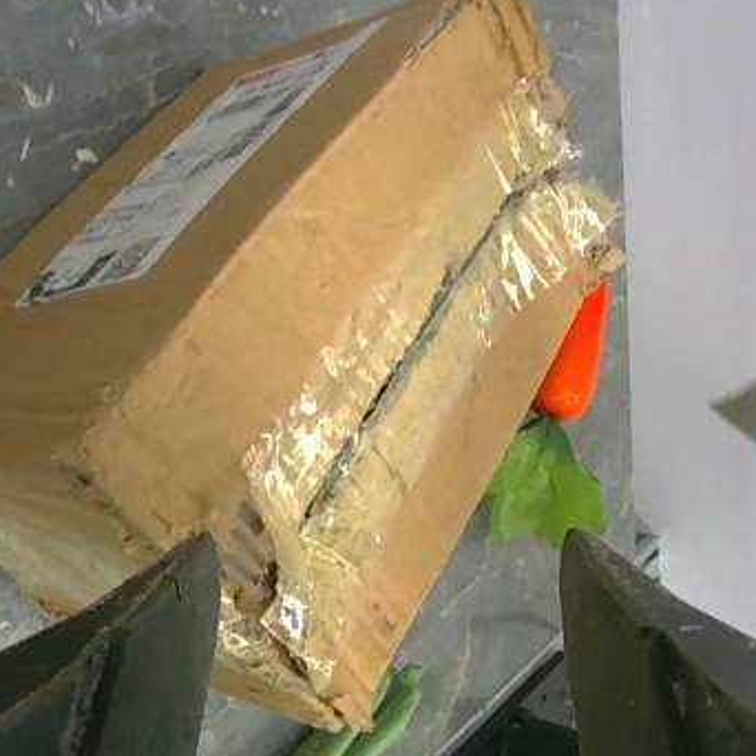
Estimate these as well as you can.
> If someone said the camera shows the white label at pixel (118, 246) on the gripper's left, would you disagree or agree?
agree
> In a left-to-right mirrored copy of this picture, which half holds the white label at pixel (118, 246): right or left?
right
